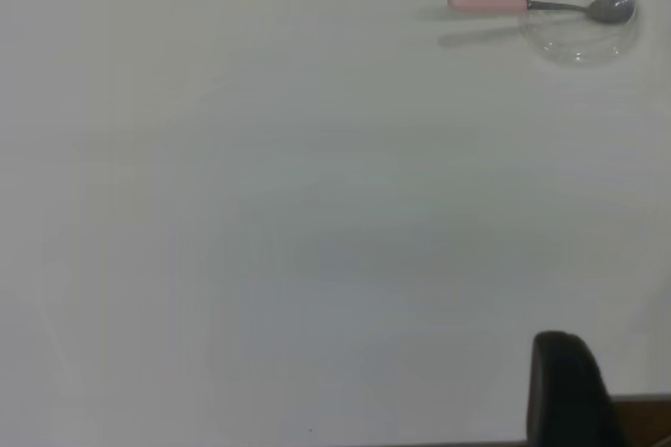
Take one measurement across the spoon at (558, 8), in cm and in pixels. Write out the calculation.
Actual span ≈ 13.7 cm
Opposite edges: (449, 6), (634, 10)
Apparent span = √((634 − 449)² + (10 − 6)²) = 185 px
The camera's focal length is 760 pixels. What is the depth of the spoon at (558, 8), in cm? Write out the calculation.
Distance = focal length × actual span / apparent span = 760 × 13.7 / 185 = 56.3 cm
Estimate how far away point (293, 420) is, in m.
0.451
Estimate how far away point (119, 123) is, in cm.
54.1
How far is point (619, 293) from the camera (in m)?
0.480
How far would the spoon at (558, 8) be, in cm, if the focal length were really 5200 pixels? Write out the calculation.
Distance = focal length × actual span / apparent span = 5200 × 13.7 / 185 = 385.1 cm
